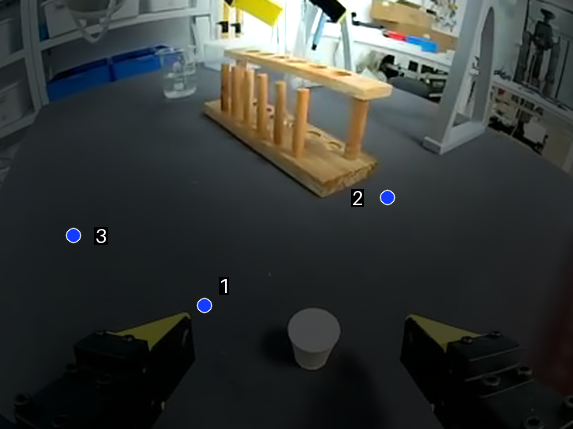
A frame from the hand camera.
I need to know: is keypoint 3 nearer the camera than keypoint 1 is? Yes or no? no
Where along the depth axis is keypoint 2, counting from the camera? 9.2 inches
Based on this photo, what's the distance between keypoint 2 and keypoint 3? 10.1 inches
